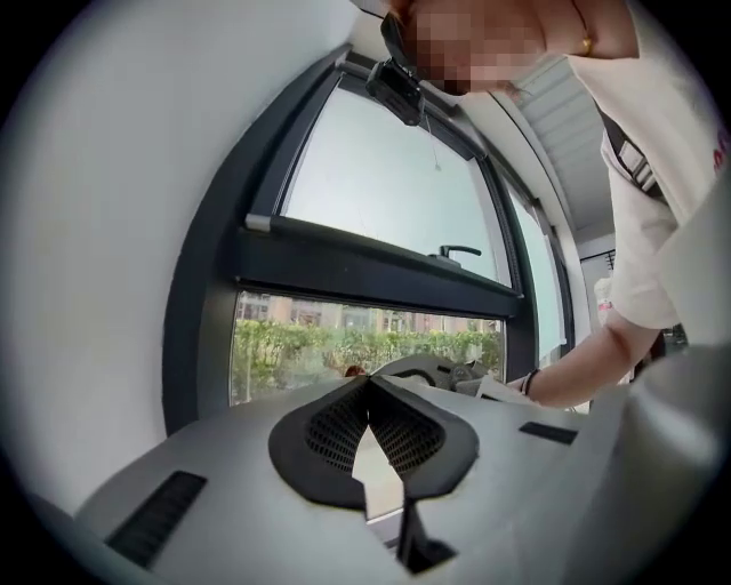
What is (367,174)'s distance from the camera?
1.272 ft

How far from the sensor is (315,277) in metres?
0.237

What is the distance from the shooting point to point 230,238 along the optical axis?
175 mm

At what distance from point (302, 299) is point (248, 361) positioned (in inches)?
5.78

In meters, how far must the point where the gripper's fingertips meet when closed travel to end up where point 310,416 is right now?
0.058

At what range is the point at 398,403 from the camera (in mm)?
77

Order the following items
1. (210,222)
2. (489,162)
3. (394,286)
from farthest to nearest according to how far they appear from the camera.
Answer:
(489,162) → (394,286) → (210,222)

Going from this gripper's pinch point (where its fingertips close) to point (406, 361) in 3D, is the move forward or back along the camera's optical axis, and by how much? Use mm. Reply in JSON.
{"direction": "forward", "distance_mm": 97}

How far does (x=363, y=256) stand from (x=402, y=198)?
0.263m

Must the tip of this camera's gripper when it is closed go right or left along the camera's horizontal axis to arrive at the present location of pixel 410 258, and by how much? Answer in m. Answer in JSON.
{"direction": "right", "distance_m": 0.071}

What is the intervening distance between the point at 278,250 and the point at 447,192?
1.896ft

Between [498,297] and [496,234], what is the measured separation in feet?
1.071

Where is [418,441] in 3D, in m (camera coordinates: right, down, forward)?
(0.024, 0.070, 0.063)

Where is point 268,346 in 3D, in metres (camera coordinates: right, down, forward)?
(-0.174, 0.100, 0.278)

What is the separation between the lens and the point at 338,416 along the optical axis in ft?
0.249

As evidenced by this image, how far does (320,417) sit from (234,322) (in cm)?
26.0

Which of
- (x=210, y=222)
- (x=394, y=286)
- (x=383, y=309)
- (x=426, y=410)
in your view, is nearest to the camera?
(x=426, y=410)

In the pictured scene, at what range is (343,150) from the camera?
14.56 inches

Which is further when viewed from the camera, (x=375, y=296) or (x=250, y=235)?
(x=375, y=296)

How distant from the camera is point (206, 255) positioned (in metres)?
0.139

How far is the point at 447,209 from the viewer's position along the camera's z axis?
0.500 metres

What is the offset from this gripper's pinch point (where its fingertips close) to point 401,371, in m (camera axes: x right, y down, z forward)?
(0.036, 0.049, 0.093)

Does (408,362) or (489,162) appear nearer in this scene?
(408,362)

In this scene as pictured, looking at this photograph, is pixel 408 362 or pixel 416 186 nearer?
pixel 408 362

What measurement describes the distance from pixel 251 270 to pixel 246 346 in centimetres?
14.7

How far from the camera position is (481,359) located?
0.525 meters

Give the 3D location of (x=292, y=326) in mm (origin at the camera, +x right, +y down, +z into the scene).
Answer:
(-136, 66, 304)
